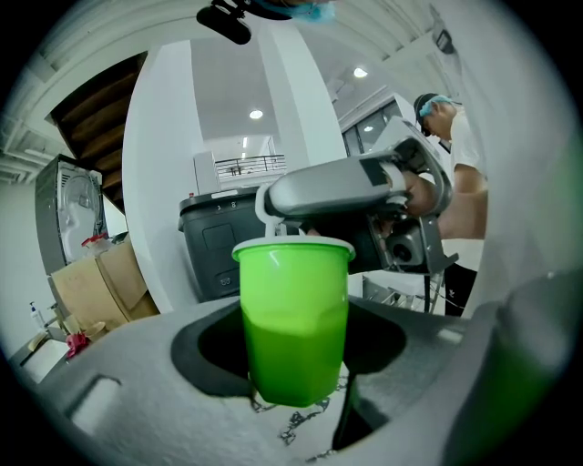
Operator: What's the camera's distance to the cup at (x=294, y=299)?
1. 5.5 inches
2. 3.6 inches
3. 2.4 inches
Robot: 3
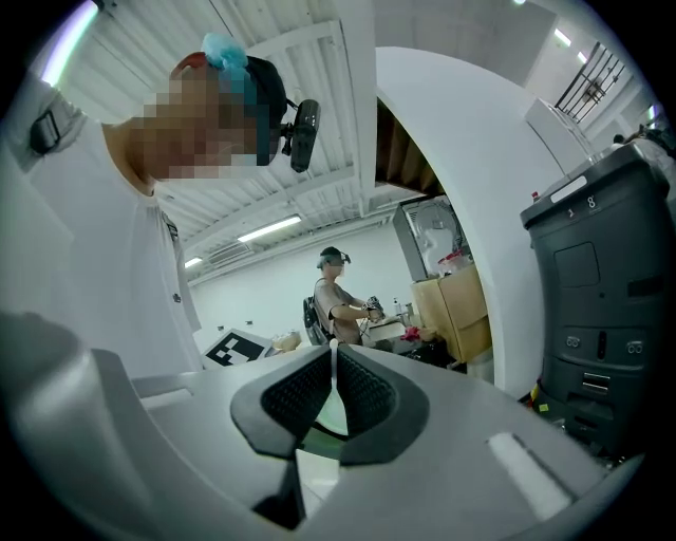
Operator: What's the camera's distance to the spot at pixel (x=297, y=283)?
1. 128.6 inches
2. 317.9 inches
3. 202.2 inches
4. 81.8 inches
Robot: 1
